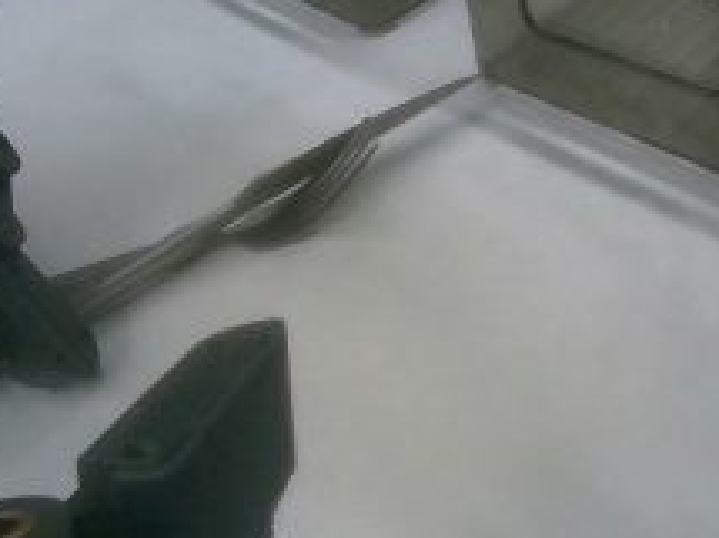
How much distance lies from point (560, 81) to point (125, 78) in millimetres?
213

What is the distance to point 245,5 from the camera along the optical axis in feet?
1.289

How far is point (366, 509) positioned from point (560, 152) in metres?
0.145

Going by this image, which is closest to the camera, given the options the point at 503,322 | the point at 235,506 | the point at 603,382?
the point at 235,506

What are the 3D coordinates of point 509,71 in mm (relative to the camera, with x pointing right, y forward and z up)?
(59, 281, 76)

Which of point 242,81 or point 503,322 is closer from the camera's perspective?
point 503,322

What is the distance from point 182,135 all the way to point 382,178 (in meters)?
0.100

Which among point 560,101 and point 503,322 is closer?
point 503,322

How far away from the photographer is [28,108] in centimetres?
37.1

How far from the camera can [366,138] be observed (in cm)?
27.7

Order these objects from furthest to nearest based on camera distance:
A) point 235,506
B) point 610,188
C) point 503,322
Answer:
point 610,188
point 503,322
point 235,506

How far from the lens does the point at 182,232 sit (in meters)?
0.270

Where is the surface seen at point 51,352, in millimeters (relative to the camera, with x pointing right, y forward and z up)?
(-90, 230, -25)

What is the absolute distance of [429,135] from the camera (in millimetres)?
284

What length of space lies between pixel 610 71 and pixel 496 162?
0.165ft

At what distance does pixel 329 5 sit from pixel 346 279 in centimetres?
16.8

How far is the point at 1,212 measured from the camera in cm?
23.1

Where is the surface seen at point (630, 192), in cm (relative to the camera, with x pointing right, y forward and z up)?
(9.1, 23.7, 2.6)

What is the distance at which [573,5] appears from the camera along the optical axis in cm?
23.4

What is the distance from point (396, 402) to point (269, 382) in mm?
120

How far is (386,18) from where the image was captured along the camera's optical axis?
341 mm

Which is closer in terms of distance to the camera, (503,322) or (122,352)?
(503,322)

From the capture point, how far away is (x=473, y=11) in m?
0.276
